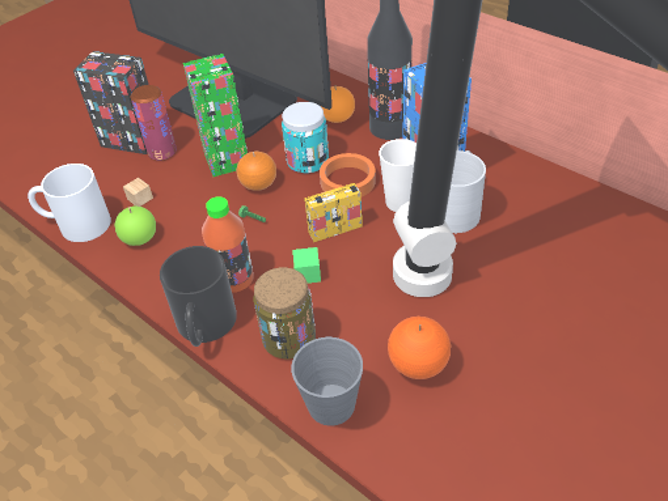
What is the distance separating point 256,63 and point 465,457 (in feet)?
2.566

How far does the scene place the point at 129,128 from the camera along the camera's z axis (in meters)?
1.288

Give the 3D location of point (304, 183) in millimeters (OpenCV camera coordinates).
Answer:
(-51, -116, 1243)

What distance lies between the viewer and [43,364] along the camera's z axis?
6.200ft

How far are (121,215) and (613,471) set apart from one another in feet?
2.575

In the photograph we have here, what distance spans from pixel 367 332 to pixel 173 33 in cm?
75.9

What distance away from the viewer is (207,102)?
1.161 meters

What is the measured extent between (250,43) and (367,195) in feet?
1.142

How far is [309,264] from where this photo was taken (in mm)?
1061

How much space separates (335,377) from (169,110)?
28.61 inches

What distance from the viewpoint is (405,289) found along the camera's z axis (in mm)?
1053

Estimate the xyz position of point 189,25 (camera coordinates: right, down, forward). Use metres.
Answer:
(-0.275, -0.428, 1.354)

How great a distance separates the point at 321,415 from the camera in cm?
89.5

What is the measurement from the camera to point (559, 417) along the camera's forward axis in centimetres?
90.9

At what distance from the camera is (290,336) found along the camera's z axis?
0.951 metres

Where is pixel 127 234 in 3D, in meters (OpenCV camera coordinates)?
(-0.323, -0.025, 1.123)

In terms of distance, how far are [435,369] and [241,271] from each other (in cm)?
32.2

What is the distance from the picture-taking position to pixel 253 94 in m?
1.421
